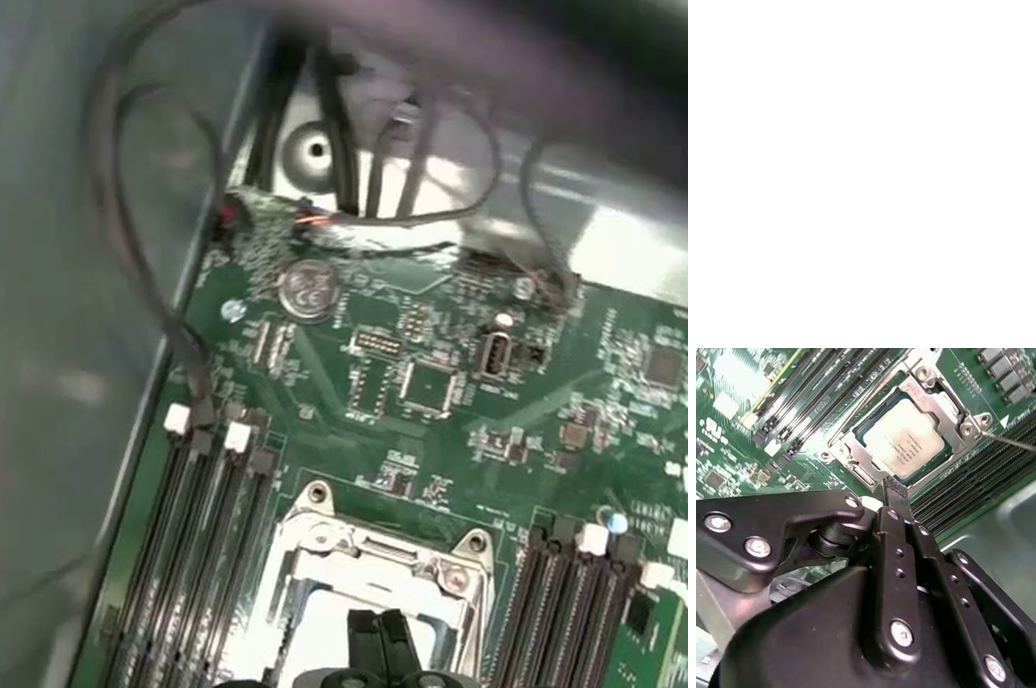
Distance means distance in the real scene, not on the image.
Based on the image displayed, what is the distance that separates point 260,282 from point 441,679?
5.85 inches

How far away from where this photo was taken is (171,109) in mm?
165

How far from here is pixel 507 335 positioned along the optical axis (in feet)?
0.664

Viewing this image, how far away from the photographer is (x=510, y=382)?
0.703ft

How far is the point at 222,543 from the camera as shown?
0.679ft

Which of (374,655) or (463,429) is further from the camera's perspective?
(463,429)

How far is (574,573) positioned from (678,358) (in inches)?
3.14

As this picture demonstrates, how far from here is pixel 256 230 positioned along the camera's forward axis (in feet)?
0.723

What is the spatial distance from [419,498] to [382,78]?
6.30 inches

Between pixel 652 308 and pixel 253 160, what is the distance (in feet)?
0.503

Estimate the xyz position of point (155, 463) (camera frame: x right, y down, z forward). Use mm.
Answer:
(-66, 42, 212)

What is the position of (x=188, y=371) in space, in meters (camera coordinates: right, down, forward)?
(-0.044, 0.008, 0.172)

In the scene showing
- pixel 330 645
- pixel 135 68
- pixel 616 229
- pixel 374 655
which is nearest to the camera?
pixel 374 655

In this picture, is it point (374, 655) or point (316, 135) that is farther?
point (316, 135)

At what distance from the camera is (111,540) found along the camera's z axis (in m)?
0.211

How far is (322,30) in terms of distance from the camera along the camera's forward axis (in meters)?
0.239

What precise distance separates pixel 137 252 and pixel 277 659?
0.145m

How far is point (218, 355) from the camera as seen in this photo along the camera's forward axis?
21.6 cm

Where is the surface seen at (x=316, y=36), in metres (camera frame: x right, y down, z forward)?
(-0.011, -0.119, 0.240)

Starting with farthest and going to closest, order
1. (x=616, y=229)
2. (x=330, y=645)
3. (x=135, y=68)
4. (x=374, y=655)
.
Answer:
(x=616, y=229) > (x=330, y=645) > (x=135, y=68) > (x=374, y=655)

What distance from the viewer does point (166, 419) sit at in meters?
0.196

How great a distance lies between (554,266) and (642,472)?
0.255ft
